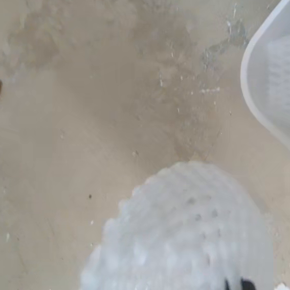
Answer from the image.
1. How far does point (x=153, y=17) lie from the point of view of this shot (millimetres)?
about 384 mm
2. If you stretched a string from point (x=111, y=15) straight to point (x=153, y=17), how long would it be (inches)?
about 2.1 in
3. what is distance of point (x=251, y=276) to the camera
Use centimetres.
about 10.3 cm
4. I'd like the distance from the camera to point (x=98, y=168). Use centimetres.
about 38.8 cm
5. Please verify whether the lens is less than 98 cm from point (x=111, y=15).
yes
